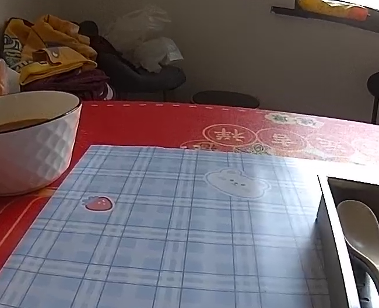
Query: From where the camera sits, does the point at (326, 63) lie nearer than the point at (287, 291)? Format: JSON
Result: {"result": false}
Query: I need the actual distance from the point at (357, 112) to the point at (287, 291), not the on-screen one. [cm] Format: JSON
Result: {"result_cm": 126.5}
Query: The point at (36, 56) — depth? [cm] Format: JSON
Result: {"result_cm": 77.9}
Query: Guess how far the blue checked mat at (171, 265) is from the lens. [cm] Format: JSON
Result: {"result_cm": 24.1}
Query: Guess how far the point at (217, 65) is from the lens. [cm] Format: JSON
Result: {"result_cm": 127.8}
